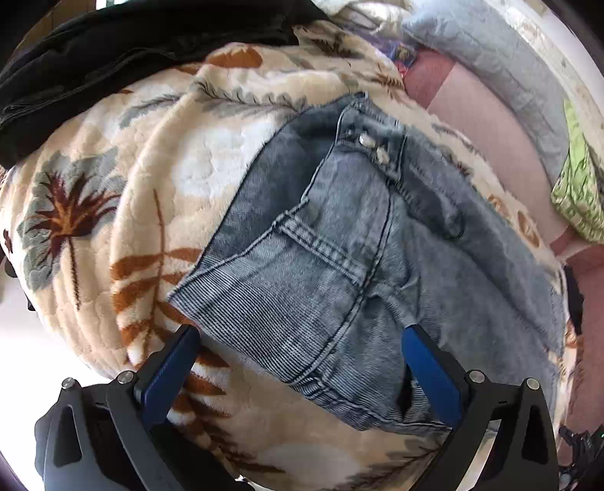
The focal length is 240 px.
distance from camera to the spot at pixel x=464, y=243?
201mm.
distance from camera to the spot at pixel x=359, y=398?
94mm.
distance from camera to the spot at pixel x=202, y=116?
178mm.
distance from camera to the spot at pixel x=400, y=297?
128mm.
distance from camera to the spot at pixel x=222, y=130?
176mm.
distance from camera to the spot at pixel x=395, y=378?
102mm.
